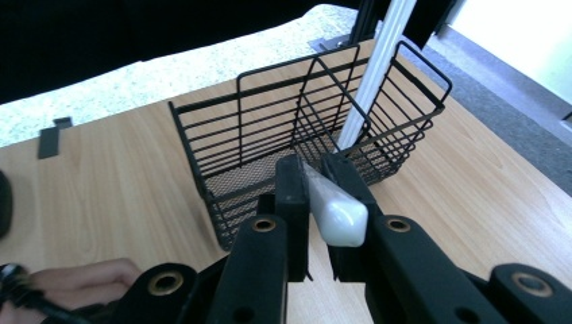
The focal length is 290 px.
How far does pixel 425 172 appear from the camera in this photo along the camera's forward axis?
35.7cm

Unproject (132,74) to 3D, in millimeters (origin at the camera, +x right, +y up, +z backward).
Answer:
(-707, 401, -1352)

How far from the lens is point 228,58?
1451mm

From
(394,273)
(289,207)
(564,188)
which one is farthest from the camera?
(564,188)

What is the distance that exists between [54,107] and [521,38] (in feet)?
6.994

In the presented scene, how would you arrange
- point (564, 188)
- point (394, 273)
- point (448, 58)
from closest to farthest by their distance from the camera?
point (394, 273), point (564, 188), point (448, 58)

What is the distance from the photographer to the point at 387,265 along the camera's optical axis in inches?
2.39

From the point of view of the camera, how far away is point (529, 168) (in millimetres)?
371

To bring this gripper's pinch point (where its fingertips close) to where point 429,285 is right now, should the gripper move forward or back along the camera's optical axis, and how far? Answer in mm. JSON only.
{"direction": "back", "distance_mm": 61}

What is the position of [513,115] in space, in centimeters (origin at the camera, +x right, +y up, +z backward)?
(107.5, 21.7, -137.2)

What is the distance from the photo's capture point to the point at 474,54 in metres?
1.589

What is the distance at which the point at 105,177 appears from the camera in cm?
32.4

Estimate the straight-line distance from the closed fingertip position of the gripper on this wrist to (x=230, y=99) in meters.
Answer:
0.138

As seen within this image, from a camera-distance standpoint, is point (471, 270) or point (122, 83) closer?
point (471, 270)

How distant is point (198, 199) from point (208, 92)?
0.172 meters

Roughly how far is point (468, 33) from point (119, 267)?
1926mm

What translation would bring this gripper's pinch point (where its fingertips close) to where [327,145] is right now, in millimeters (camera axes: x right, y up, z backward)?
(42, 27, -247)

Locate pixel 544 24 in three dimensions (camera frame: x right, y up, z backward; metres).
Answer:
(1.153, 0.608, -1.300)

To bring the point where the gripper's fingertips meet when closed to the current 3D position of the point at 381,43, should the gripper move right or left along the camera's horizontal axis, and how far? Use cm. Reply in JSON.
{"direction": "right", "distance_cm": 7.6}

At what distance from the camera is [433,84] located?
45.7cm

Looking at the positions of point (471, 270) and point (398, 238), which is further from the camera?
point (471, 270)

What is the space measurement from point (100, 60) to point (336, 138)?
1052mm

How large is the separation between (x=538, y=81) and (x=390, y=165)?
159.2 cm

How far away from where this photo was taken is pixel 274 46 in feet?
5.029

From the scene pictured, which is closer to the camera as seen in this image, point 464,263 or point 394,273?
point 394,273

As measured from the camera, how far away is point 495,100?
56.04 inches

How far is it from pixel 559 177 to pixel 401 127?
4.587ft
